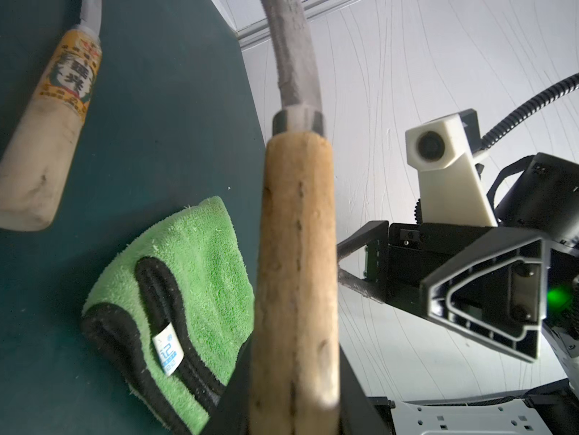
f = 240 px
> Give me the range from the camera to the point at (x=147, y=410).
Around 0.162 metres.
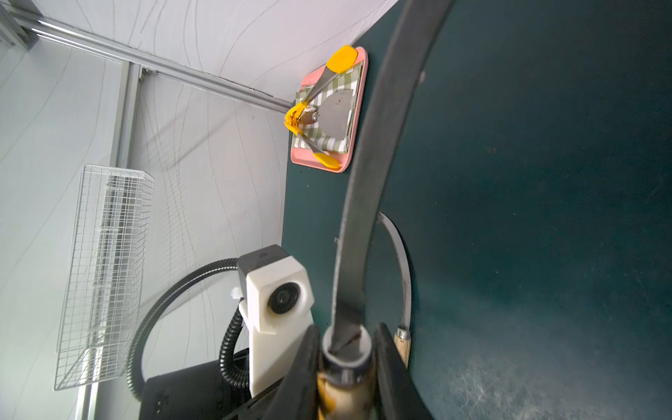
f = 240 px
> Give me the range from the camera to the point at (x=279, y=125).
Around 0.771 metres.
